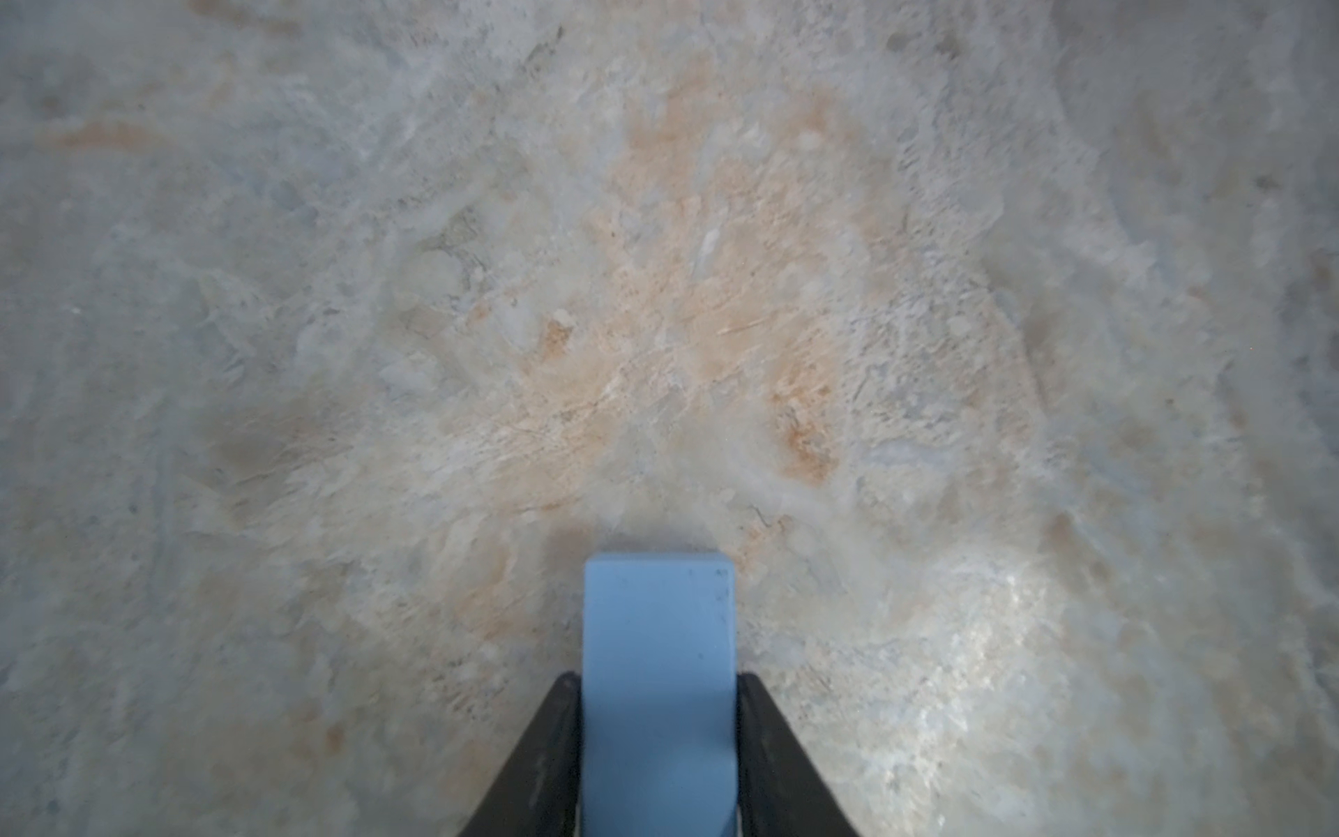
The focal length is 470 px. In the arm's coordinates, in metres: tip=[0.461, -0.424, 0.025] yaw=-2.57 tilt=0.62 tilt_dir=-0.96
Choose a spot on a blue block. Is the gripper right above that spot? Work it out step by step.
Blue block: at (657, 666)
Going straight down, the gripper lands at: (660, 691)
Offset right in the image ~ 0.000 m
Offset up in the image ~ 0.007 m
Image right, in the arm's axes = (cos(yaw), sin(yaw)) = (cos(-2.57), sin(-2.57)) = (-0.841, -0.541)
Image up, in the arm's axes = (-sin(yaw), cos(yaw)) = (0.541, -0.841)
Move = offset right * image right + offset up * image up = 0.000 * (-0.841, -0.541) + 0.007 * (0.541, -0.841) = (0.004, -0.006) m
Target = tip + move = (0.461, -0.424) + (0.004, -0.006) = (0.465, -0.430) m
Length of the move = sqrt(0.004**2 + (-0.006)**2) = 0.007 m
Lined up (within 0.02 m)? 0.007 < 0.02, so yes
